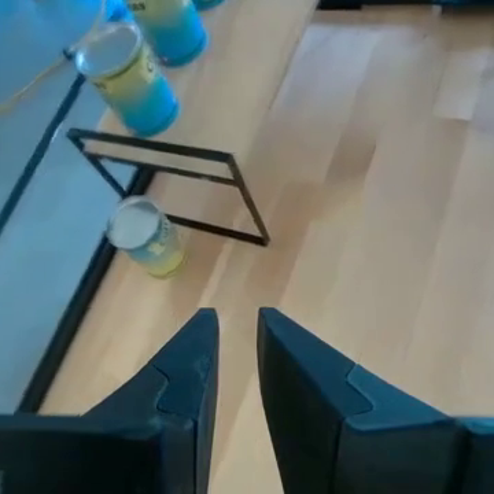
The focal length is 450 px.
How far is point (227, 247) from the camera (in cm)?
56.8
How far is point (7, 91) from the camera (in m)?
2.32
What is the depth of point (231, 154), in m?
0.40
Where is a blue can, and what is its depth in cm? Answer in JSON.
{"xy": [114, 61], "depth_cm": 41.4}
